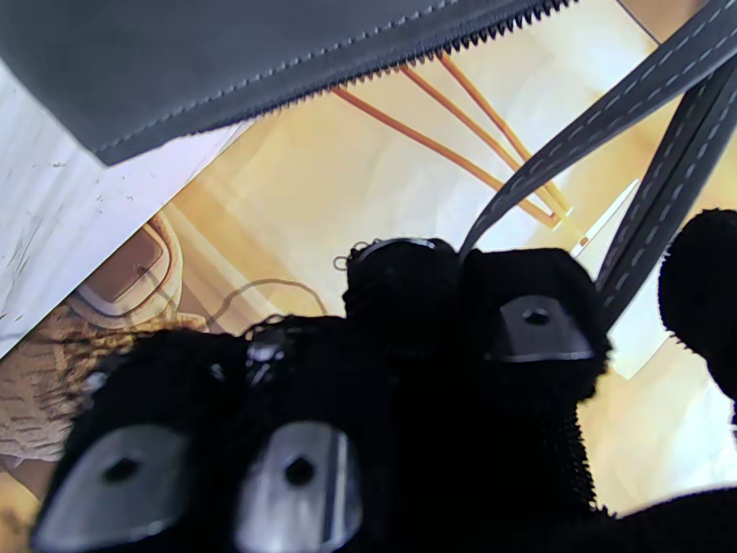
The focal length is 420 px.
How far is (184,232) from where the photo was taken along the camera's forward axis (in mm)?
505

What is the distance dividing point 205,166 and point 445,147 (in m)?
0.29

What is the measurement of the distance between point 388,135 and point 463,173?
103 mm

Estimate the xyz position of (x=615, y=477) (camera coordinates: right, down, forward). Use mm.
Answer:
(292, 238, 468)

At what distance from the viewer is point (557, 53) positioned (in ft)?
1.75

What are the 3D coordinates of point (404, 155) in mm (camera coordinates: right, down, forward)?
(46, -149, 514)

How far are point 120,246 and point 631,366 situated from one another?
618 millimetres

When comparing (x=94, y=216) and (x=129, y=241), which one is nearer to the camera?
(x=94, y=216)

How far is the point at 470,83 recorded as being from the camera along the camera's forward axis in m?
0.53

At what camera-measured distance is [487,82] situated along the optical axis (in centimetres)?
52.5

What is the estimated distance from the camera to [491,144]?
1.680ft

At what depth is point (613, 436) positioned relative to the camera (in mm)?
472

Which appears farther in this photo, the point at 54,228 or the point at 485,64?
the point at 485,64

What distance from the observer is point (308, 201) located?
509 mm

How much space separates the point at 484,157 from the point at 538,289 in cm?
48.1

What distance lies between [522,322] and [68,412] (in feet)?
1.82

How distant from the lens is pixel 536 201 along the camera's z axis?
19.95 inches

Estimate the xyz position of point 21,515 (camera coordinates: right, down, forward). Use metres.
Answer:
(-0.359, 0.248, 0.465)

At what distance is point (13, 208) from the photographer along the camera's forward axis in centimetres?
32.1

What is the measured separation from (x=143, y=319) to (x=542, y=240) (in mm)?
471

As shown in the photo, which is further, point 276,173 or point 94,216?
point 276,173
